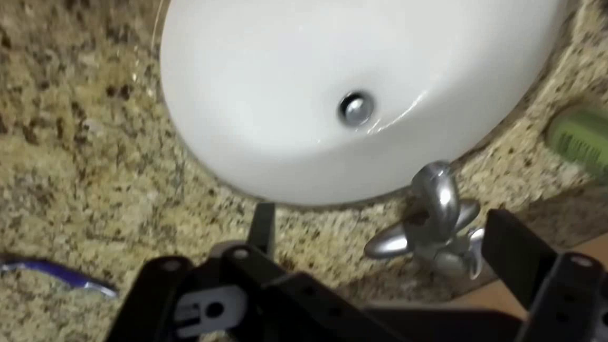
Tell me the distance from the camera to the faucet at x=439, y=202. Answer in m. 0.405m.
Between the faucet at x=439, y=202 and pixel x=474, y=2, how far is it (m)? 0.203m.
Looking at this photo, what's the depth of pixel x=173, y=43 (m)? 0.319m.
Please estimate how far pixel x=20, y=78 lies from pixel x=330, y=183. Answer in m. 0.294m.
